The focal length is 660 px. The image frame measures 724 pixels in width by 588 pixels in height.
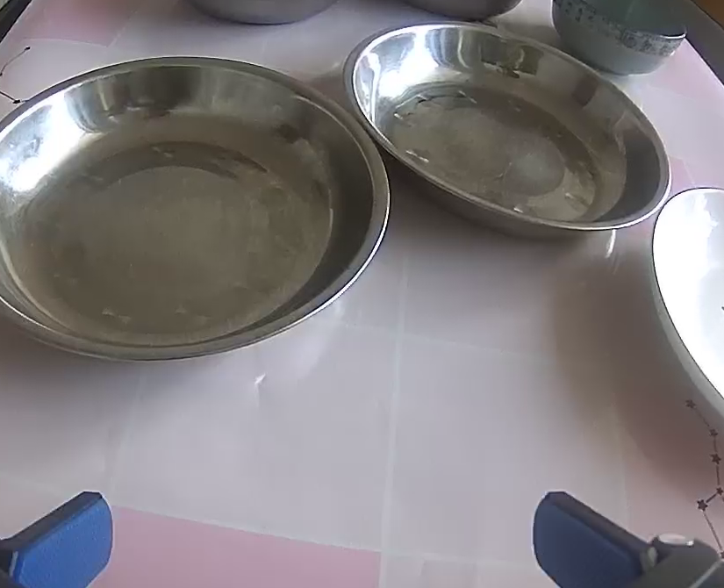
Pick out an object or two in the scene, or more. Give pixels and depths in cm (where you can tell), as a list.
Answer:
- large steel plate [168,204]: 31.0 cm
- blue-green bowl [616,20]
- pink worktop [283,450]: 24.4 cm

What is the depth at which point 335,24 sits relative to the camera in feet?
1.491

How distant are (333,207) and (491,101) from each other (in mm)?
169

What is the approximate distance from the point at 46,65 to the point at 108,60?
0.042m

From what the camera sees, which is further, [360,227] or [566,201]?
[566,201]

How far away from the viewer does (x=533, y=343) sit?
0.976 feet

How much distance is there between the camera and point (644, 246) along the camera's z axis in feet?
1.173

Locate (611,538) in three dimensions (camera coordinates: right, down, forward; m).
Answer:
(0.044, 0.042, 0.102)

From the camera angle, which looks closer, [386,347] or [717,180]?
[386,347]

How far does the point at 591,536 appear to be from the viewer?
107 millimetres

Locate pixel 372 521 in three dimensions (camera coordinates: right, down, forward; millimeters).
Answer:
(4, 84, 232)

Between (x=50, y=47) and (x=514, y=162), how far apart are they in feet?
1.029

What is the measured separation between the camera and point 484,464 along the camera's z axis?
255mm

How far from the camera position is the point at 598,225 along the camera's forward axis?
31.0 cm

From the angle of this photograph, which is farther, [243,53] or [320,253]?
[243,53]

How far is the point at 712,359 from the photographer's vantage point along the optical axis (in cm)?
30.0

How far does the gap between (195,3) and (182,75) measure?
13.7cm

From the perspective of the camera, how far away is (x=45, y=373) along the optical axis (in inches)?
9.62
